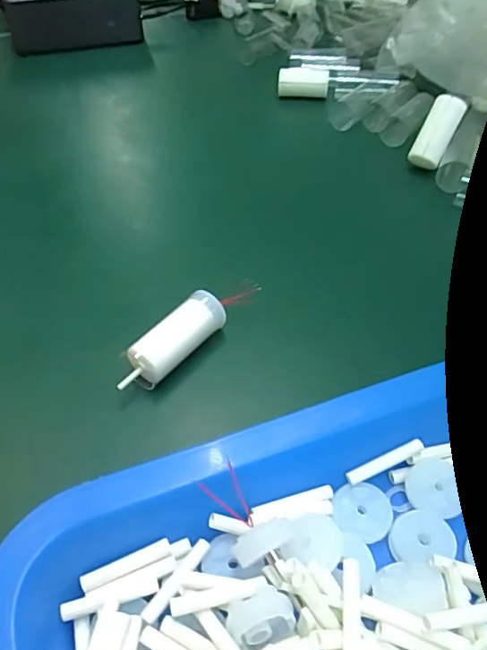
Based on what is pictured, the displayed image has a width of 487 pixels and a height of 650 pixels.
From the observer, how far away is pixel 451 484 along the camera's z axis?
18.1 cm

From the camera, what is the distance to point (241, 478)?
165 mm

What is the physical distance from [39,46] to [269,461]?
54.4 cm

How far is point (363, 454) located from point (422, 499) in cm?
2.5

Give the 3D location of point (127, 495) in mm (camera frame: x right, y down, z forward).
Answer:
(-37, 55, 156)

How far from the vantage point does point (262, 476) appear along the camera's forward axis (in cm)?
17.0

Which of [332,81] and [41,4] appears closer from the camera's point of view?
[332,81]

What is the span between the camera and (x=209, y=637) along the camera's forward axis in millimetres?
141

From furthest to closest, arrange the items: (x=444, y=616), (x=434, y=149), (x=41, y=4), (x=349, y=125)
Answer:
(x=41, y=4) → (x=349, y=125) → (x=434, y=149) → (x=444, y=616)

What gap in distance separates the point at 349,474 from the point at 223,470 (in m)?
0.049

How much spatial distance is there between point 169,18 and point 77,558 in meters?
0.599

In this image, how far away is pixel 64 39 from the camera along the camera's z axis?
1.749ft

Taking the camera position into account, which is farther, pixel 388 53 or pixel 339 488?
pixel 388 53

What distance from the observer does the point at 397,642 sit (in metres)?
0.140

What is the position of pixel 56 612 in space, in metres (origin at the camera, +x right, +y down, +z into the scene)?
(-0.057, 0.088, 0.145)

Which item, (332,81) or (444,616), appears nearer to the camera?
(444,616)

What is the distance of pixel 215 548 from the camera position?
0.541ft

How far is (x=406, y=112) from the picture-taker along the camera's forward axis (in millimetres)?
383

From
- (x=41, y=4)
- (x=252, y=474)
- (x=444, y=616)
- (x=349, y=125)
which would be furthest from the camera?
(x=41, y=4)

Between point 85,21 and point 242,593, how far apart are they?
56.9 cm

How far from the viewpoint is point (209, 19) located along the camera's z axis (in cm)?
60.8

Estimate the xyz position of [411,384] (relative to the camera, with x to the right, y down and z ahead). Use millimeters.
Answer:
(62, 22, 187)

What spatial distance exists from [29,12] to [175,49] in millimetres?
149
